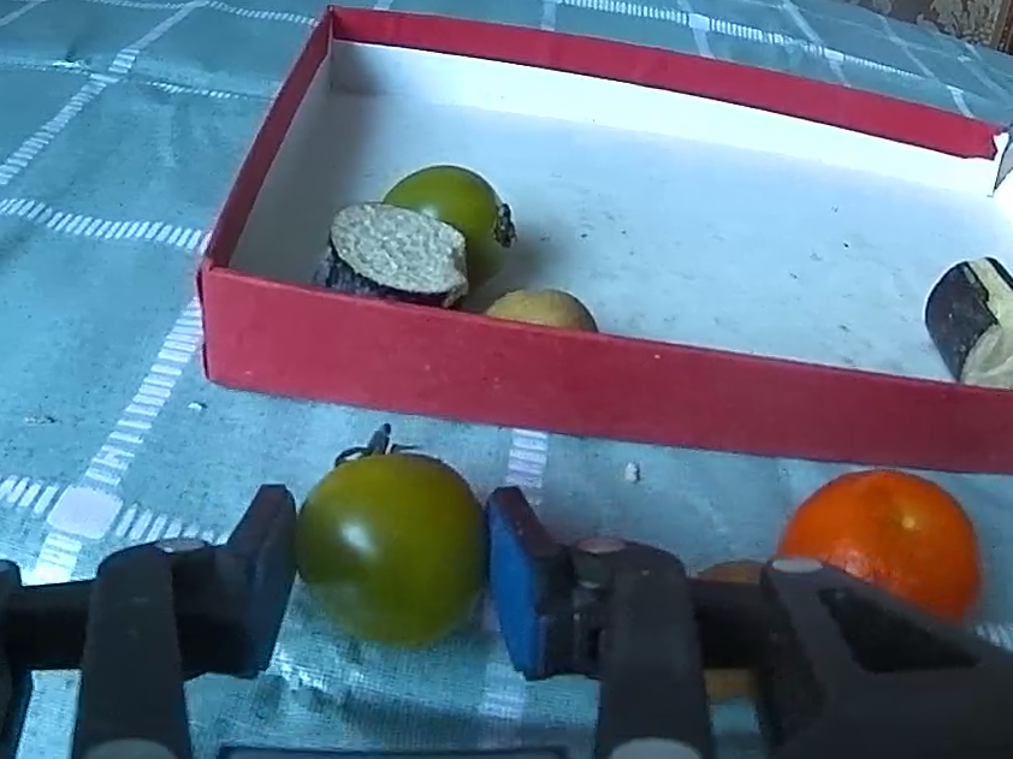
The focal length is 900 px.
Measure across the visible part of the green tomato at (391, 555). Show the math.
Physical size ~ 3.1 cm
Edges: (391, 452), (391, 642)
Size in pixels = 642 - 452 = 190 px
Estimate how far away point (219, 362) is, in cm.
20.3
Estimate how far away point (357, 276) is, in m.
0.193
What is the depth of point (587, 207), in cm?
29.1
